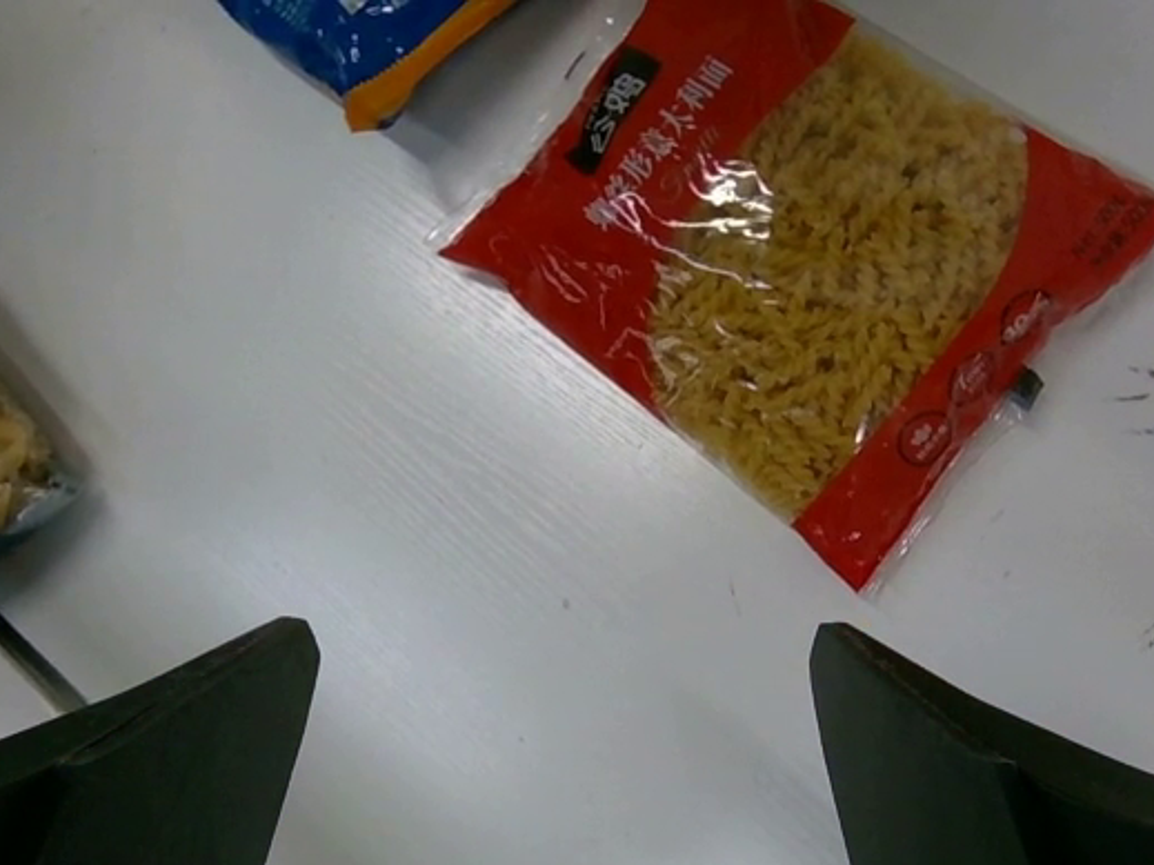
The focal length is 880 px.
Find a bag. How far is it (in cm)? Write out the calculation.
Pixel: (812, 250)
Edge pixels: (606, 62), (1010, 391)
Size in the image = sqrt((1010 - 606)^2 + (391 - 62)^2) = 521 px
Physical size: about 20.0 cm
Depth = focal length * physical size / size in the image = 880 * 20.0 / 521 = 33.8 cm
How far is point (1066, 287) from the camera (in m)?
0.30
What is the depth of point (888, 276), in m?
0.31
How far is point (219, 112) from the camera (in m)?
0.42
